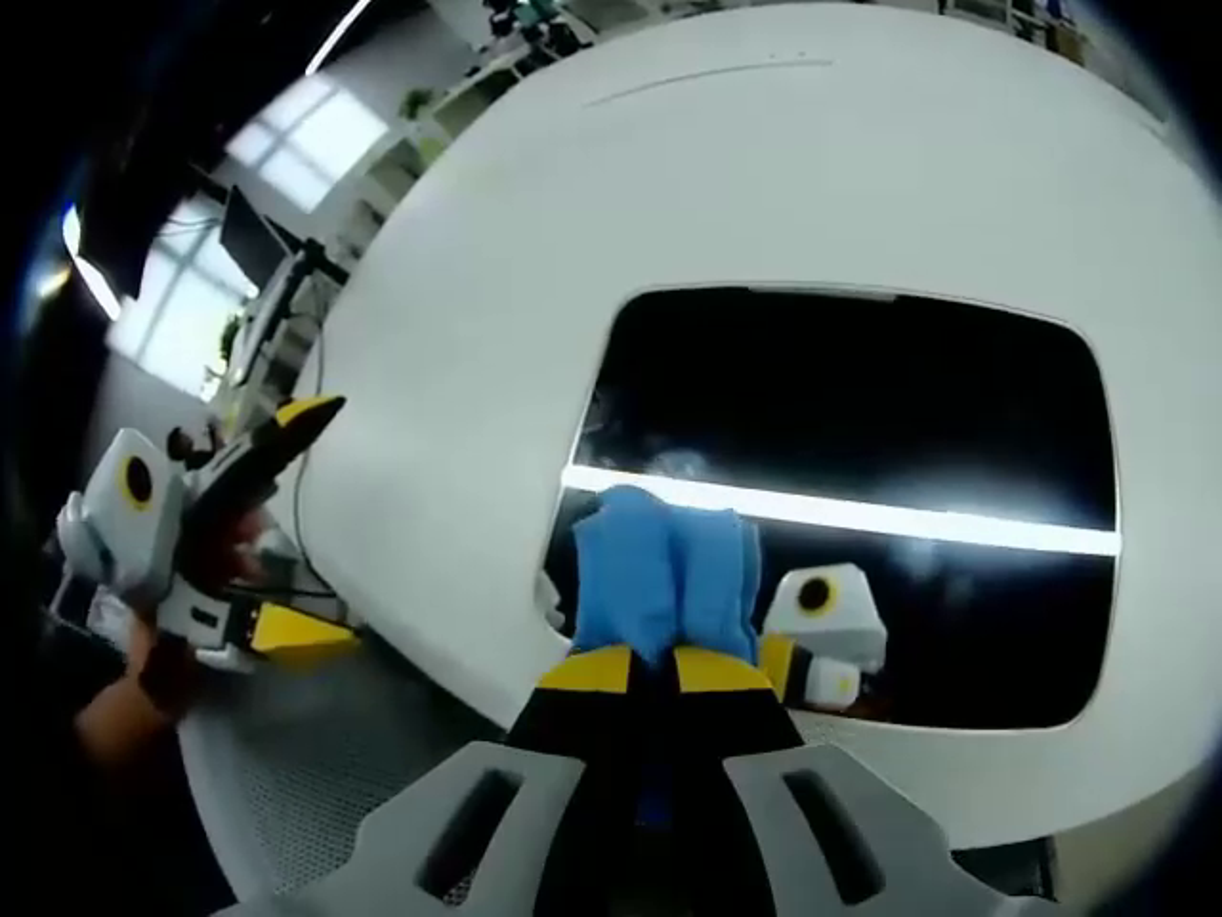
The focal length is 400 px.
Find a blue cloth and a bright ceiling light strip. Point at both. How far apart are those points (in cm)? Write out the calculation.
Blue cloth: at (669, 574), depth: about 11.3 cm
Bright ceiling light strip: at (766, 505), depth: about 13.2 cm
Difference across the image: about 3.9 cm
Depth difference = 13.2 - 11.3 = 1.9 cm
Distance = sqrt(difference across the image^2 + depth difference^2) = sqrt(3.9^2 + 1.9^2) = 4.3 cm
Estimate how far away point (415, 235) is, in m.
0.418
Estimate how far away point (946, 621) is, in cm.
9.2
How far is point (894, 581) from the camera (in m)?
0.105
